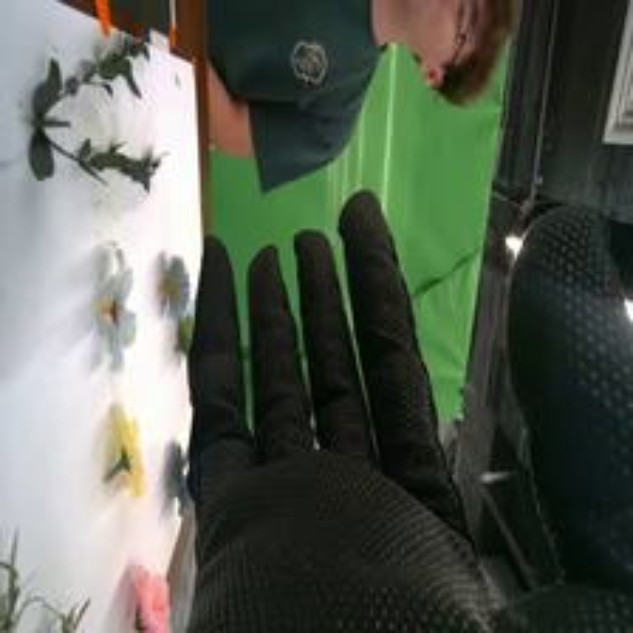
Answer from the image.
Looking through the camera, the pale blue flower at (117,309) is about 21.7 cm away.
The direct distance between the pink flower at (148,600) and pixel (77,399) works out to 11.3 cm.
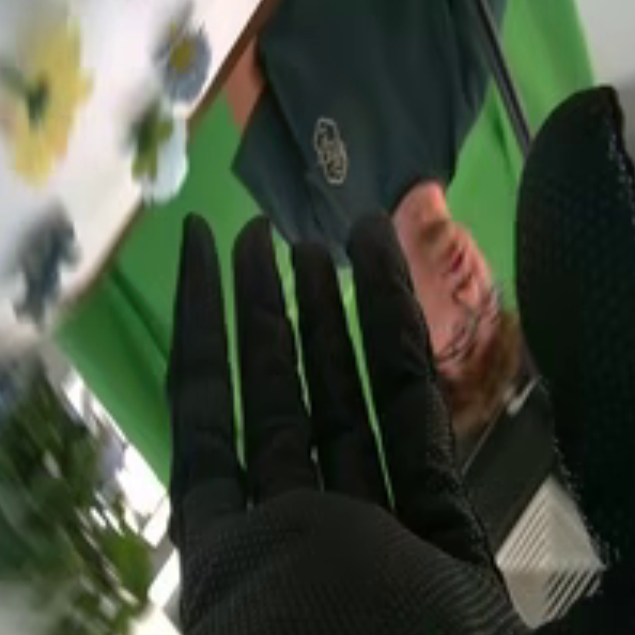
Looking through the camera, the blue flower at (184,56) is about 24.2 cm away.
The direct distance between the blue flower at (184,56) and the yellow flower at (40,97) works out to 10.5 cm.
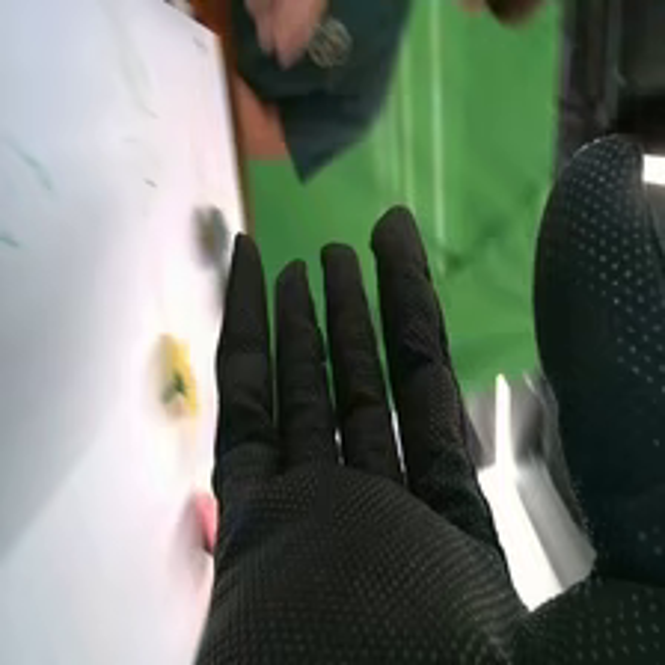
Looking through the camera, the yellow flower at (176,378) is about 26.5 cm away.
The direct distance between pixel (414,117) and pixel (10,369) works out to 140.6 cm.
